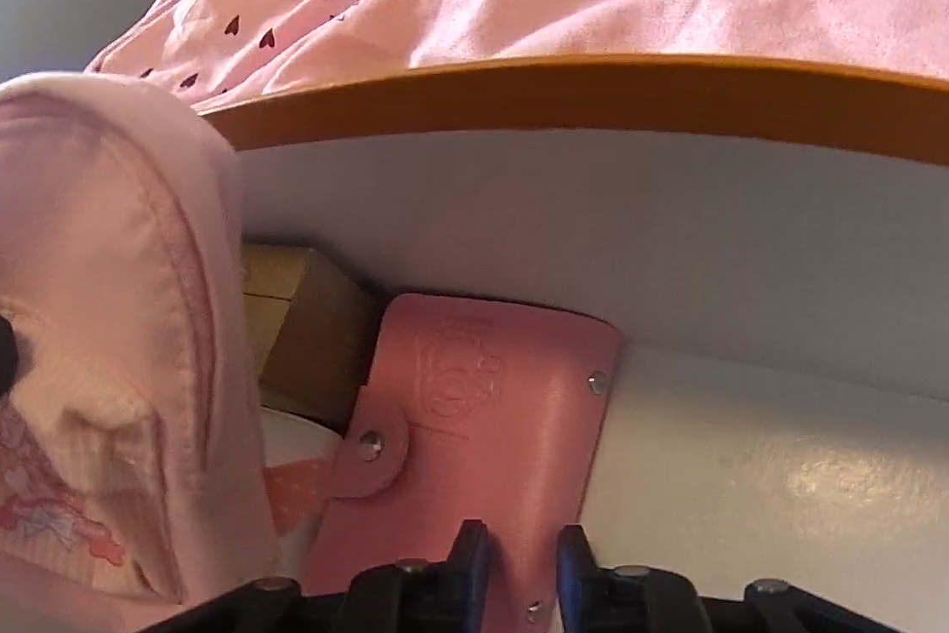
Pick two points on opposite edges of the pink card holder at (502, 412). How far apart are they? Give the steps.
Real size ≈ 7.4 cm
Edge pixels: (345, 438), (582, 503)
Size in the image = √((582 - 345)² + (503 - 438)²) = 246 px
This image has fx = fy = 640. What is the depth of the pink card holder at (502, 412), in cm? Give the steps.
Depth = focal length · real size / size in the image = 640 · 7.4 / 246 = 19.3 cm
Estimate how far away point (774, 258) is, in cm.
11.8
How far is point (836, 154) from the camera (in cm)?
8.4
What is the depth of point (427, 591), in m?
0.096
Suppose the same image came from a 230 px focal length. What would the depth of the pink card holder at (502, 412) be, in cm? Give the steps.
Depth = focal length · real size / size in the image = 230 · 7.4 / 246 = 6.9 cm
